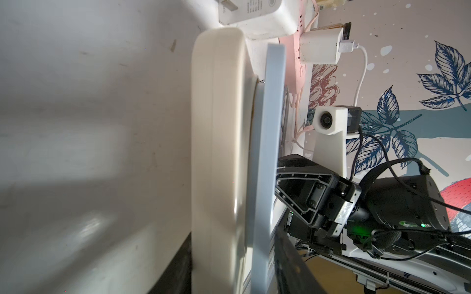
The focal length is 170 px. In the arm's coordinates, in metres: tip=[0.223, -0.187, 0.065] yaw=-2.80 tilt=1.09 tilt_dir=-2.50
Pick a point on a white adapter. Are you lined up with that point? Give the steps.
White adapter: pixel (265, 18)
Spot straight below the gripper: (170, 210)
Error right in the image ≈ 0.066 m
Error up in the image ≈ 0.132 m
Image right, in the arm's axes = (cos(yaw), sin(yaw)) = (cos(-2.80), sin(-2.80)) = (-0.942, -0.335)
Image up, in the arm's axes = (-sin(yaw), cos(yaw)) = (0.335, -0.942)
Move = error right × image right + error up × image up = 0.066 × (-0.942, -0.335) + 0.132 × (0.335, -0.942) = (-0.018, -0.146) m
New position = tip + move = (0.223, -0.187) + (-0.018, -0.146) = (0.205, -0.333) m
Length of the move = √((-0.018)² + (-0.146)²) = 0.147 m
Lined up (within 0.02 m)? 0.147 ≥ 0.02, so no
